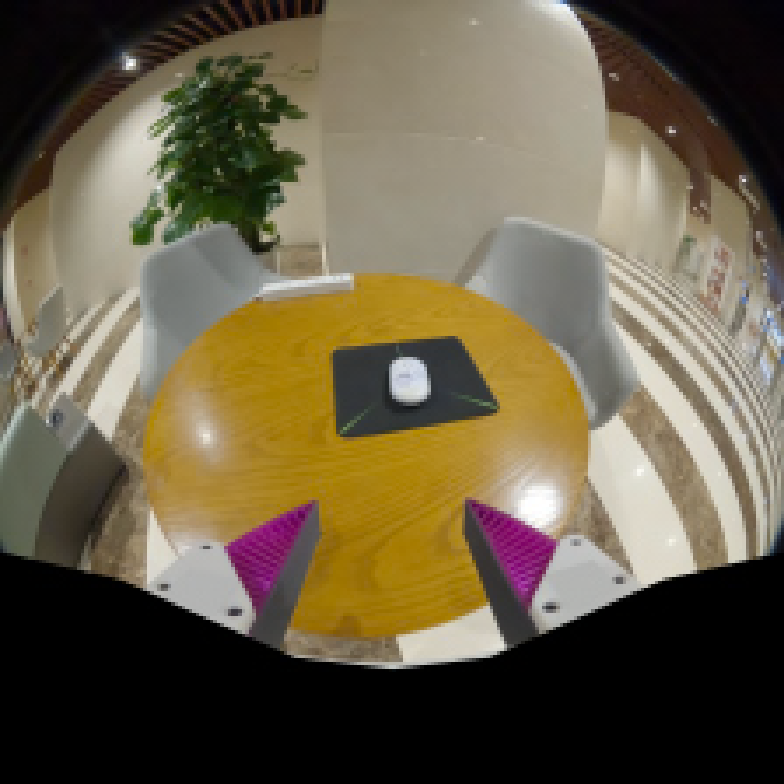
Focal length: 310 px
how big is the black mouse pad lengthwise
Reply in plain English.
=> In real life, the black mouse pad is about 25cm long.
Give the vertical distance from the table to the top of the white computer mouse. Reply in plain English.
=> The top of the white computer mouse is 3cm above the table.
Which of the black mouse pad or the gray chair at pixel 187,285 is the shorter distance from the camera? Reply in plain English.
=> In the depth comparison of the black mouse pad and the gray chair at pixel 187,285, the closer one is the black mouse pad.
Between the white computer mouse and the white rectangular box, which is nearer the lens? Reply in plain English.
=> Looking at the white rectangular box and the white computer mouse, the camera sits closer to the white computer mouse.
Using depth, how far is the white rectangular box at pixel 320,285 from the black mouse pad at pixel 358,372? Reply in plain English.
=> The real-world distance between the white rectangular box at pixel 320,285 and the black mouse pad at pixel 358,372 is approximately 32cm.
